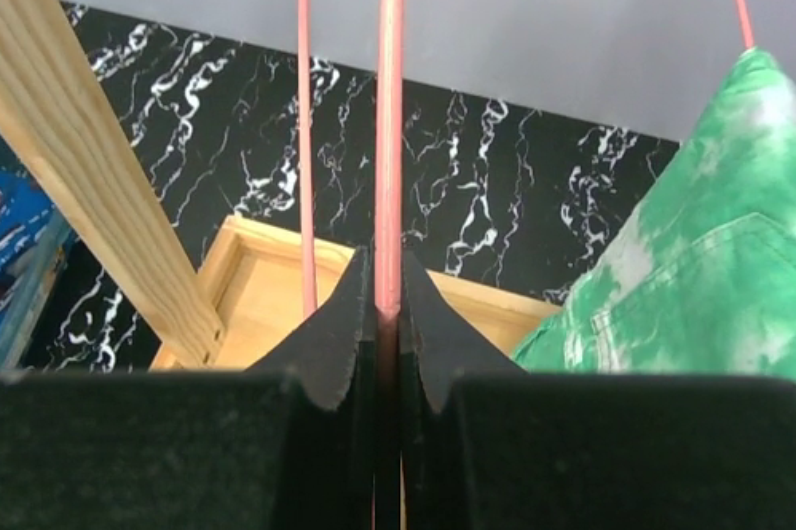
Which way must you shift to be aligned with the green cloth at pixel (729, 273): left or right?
right

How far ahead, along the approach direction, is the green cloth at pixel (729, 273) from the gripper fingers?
5.3 centimetres

